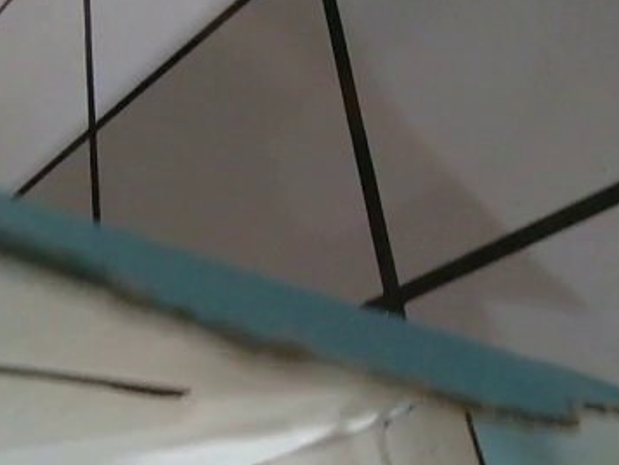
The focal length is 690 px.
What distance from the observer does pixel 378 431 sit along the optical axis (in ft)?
0.422

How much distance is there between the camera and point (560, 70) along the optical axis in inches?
4.81

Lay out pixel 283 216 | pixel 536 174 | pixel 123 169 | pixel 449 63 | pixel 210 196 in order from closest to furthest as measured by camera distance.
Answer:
pixel 536 174 → pixel 449 63 → pixel 283 216 → pixel 210 196 → pixel 123 169

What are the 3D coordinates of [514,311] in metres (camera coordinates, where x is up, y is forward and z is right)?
(-0.014, 0.116, 0.036)

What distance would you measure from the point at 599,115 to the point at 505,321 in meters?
0.039

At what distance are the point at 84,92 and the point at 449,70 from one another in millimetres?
150

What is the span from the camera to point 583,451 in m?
0.101

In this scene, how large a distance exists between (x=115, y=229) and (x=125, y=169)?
0.75 inches

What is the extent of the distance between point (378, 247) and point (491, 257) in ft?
0.087

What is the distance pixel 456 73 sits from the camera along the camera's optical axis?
0.454 feet

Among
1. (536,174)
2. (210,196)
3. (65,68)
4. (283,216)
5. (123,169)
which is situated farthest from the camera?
(65,68)

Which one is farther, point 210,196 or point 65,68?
point 65,68

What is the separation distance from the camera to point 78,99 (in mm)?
248

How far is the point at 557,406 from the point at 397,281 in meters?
0.041

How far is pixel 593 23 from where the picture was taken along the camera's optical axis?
4.73 inches

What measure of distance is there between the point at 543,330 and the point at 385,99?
64 mm

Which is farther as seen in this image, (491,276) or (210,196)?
(210,196)

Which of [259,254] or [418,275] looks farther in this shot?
[259,254]

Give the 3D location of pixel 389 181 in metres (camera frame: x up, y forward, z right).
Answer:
(0.011, 0.143, 0.017)

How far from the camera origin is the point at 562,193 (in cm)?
11.6

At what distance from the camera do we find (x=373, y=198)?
0.145 m

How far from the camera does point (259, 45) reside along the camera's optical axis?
18.6 cm

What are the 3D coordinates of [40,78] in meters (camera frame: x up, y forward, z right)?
(0.056, 0.274, -0.099)
